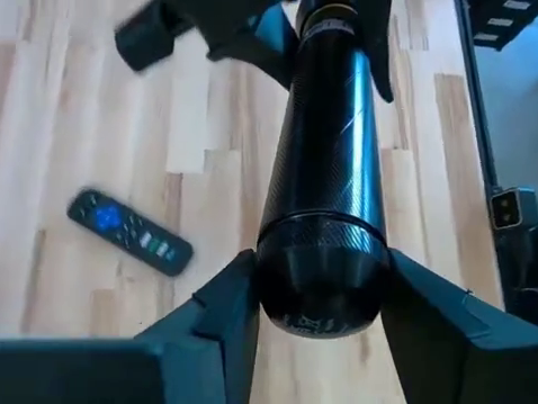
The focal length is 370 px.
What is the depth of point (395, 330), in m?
0.091
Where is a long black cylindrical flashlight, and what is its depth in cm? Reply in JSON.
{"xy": [322, 252], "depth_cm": 8.6}
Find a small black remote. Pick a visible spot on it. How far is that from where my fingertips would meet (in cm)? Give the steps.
Where the fingertips would meet: at (322, 269), depth ~ 11.0 cm
Small black remote: at (97, 212), depth ~ 38.5 cm
Ahead = object depth - fingertip depth = 38.5 - 11.0 = 27.5 cm
Right of the fingertips ~ -21.3 cm
Down from the fingertips ~ -1.2 cm
Total distance = sqrt(ahead**2 + right**2 + down**2) = sqrt(27.5**2 + (-21.3)**2 + (-1.2)**2) = 34.8 cm
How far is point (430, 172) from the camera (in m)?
0.462
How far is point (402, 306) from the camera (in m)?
0.087
